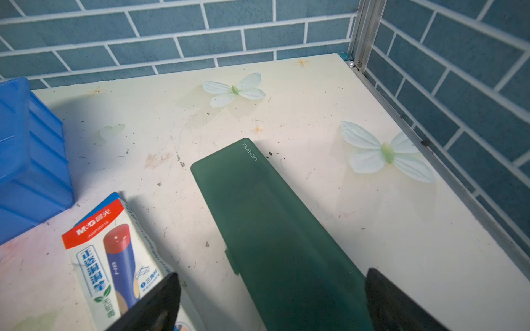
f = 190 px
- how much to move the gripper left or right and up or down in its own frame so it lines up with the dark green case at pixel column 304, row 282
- 2.6 centimeters to the right / 3.5 centimeters down
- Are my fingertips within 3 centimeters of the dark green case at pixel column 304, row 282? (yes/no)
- No
